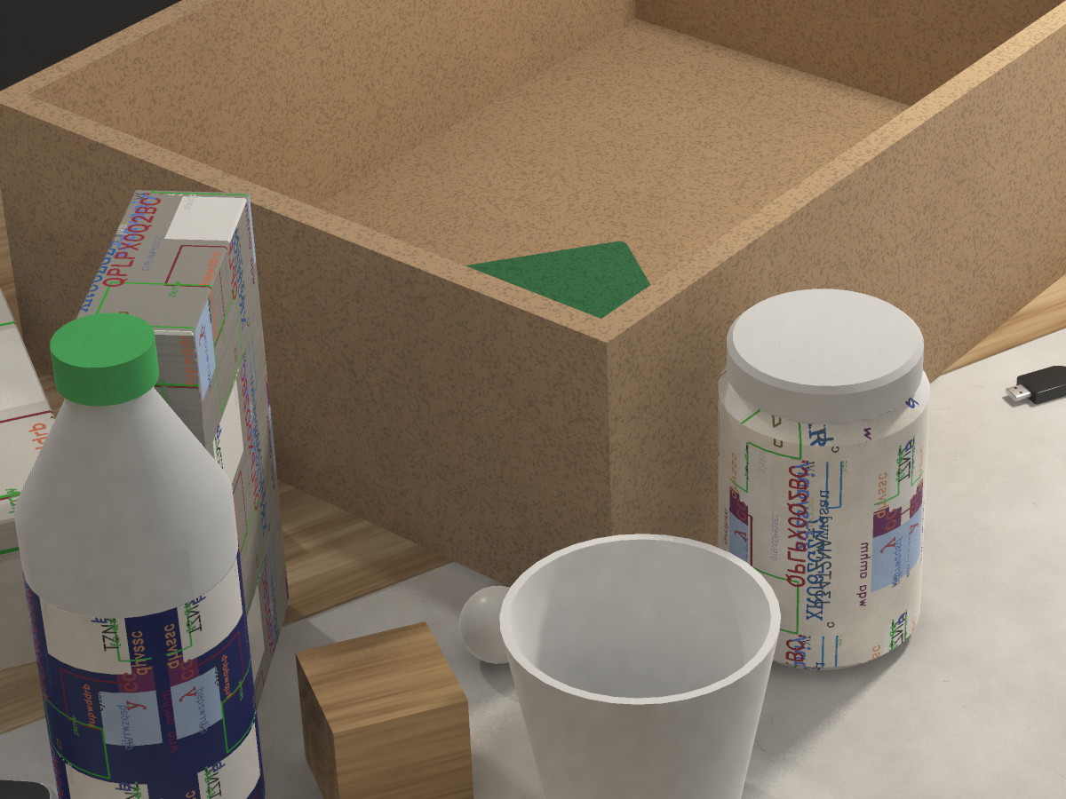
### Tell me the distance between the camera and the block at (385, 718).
930 mm

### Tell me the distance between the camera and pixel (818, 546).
978 mm

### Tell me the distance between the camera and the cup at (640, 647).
964 mm

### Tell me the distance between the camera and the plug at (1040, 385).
1148 mm

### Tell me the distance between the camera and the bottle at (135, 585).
860 mm

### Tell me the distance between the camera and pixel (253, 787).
929 mm

